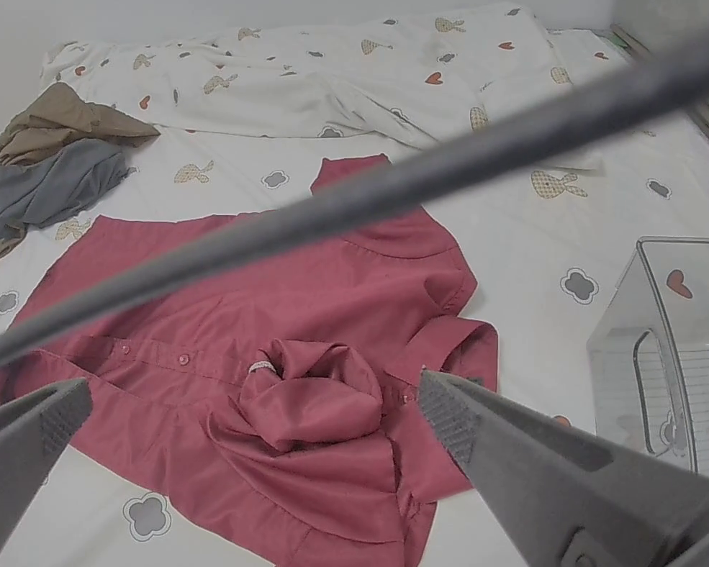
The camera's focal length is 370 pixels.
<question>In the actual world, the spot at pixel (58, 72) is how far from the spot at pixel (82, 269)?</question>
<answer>~42.2 inches</answer>
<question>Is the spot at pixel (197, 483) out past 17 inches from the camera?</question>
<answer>no</answer>
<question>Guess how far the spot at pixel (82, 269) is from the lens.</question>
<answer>~19.1 inches</answer>
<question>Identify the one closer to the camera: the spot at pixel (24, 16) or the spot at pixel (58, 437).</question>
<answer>the spot at pixel (58, 437)</answer>
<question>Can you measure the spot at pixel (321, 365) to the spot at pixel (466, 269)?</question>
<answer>~8.2 inches</answer>
